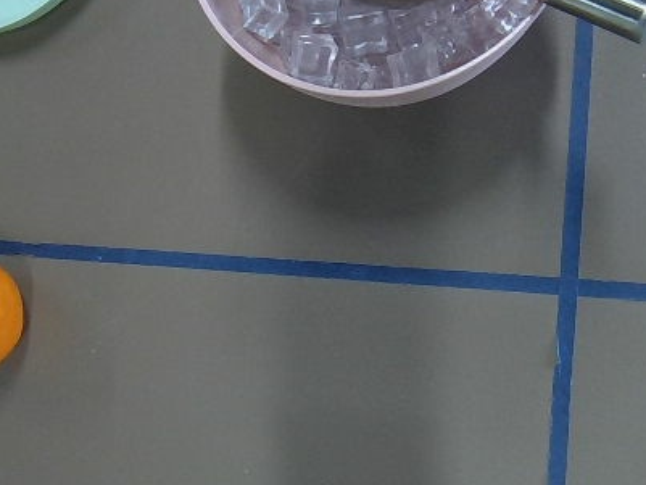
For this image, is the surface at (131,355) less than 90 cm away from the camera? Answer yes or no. Yes.
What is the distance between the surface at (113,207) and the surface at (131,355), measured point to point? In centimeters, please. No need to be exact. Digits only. 10
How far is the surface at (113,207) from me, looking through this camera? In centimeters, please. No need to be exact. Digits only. 49
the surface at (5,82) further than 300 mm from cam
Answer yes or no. Yes.
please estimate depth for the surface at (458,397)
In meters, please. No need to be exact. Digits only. 0.43
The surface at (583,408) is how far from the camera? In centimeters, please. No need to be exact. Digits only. 41
